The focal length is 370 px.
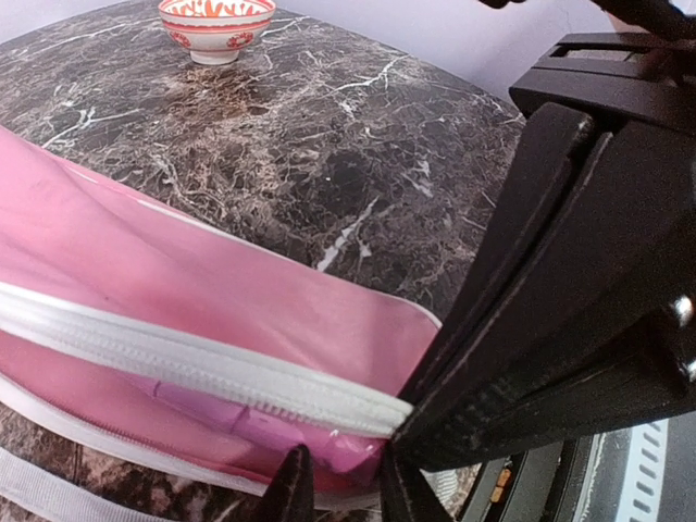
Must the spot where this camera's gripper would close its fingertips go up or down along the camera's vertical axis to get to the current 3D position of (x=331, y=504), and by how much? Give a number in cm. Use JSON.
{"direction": "down", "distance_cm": 2.9}

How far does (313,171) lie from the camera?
0.769 ft

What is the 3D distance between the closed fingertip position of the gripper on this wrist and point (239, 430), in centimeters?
3.0

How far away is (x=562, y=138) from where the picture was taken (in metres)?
0.055

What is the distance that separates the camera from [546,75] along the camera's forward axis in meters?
0.070

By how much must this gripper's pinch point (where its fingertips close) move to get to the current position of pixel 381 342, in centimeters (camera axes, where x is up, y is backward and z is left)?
(2.6, -3.7, -1.3)

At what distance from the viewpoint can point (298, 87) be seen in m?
0.310

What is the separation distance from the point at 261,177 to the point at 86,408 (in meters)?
0.160

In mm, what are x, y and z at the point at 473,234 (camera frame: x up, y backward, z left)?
(18, -229, -87)

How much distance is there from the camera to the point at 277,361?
0.069 metres

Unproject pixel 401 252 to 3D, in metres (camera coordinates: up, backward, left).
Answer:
(0.005, -0.205, -0.035)

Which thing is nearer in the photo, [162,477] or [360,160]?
[162,477]

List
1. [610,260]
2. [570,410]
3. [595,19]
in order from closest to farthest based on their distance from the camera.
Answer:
[610,260] → [570,410] → [595,19]

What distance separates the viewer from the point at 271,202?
0.209 m

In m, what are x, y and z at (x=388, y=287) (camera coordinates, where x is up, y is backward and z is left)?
(-0.013, -0.187, -0.025)

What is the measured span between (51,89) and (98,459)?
32.8 cm

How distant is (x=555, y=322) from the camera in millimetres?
46

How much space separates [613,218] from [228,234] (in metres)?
0.174

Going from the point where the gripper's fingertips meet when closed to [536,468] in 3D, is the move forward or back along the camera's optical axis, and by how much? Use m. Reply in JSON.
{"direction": "forward", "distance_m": 0.045}

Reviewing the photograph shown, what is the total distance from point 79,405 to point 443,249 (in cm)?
19.8

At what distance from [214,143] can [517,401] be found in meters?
0.234

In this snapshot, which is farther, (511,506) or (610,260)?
(511,506)

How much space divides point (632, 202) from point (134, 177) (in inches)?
9.17

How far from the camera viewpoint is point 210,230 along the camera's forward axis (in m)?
0.168

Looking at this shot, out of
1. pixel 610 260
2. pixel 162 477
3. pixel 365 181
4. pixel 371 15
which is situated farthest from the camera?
pixel 371 15

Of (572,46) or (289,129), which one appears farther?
(289,129)

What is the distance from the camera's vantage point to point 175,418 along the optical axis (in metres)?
0.113
